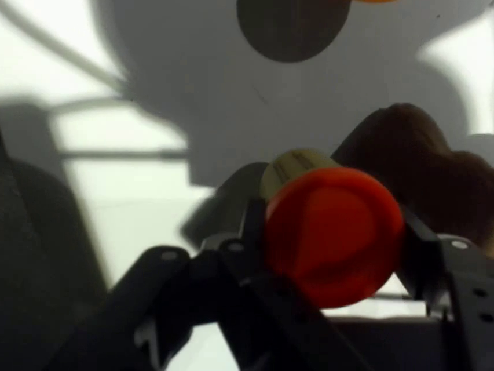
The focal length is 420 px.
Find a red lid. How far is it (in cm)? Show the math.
Position in the image: (333, 231)
Opposite edges: (281, 189), (388, 277)
Size in pixels = sqrt((388 - 281)^2 + (277 - 189)^2) = 139 px
True size: about 4.9 cm
Distance = focal length * true size / size in pixels = 420 * 4.9 / 139 = 14.8 cm
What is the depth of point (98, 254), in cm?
24.4
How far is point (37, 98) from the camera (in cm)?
20.8
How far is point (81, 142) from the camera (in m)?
0.219
